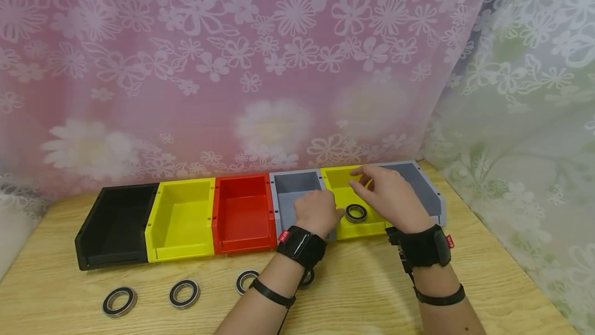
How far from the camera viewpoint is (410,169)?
0.671 m

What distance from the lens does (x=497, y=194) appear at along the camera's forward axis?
59.2 cm

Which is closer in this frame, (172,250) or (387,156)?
(172,250)

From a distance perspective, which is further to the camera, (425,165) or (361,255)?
(425,165)

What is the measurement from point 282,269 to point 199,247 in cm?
21.1

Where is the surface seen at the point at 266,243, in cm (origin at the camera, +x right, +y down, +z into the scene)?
(-6.3, 17.1, 55.3)

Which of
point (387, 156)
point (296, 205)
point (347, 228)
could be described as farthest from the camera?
point (387, 156)

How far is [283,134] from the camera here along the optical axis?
1.978ft

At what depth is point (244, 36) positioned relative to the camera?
431mm

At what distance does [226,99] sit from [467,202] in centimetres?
63.0

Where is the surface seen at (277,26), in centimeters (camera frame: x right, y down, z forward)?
(-3.3, -25.3, 42.5)

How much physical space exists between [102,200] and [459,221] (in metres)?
0.801

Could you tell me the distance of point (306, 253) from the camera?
413 millimetres

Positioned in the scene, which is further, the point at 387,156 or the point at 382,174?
the point at 387,156

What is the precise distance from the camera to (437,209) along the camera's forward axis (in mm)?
592

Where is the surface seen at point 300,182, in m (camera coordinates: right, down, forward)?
(0.007, 0.042, 0.667)

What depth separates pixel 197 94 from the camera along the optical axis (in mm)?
500

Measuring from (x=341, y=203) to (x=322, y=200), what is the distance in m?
0.163

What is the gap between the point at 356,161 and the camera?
0.705 m

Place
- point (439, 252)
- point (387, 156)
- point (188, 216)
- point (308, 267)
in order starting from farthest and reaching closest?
point (387, 156), point (188, 216), point (308, 267), point (439, 252)

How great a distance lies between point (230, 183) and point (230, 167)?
0.052m

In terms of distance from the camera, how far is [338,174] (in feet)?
2.128

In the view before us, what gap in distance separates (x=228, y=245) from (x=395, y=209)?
32.8 centimetres
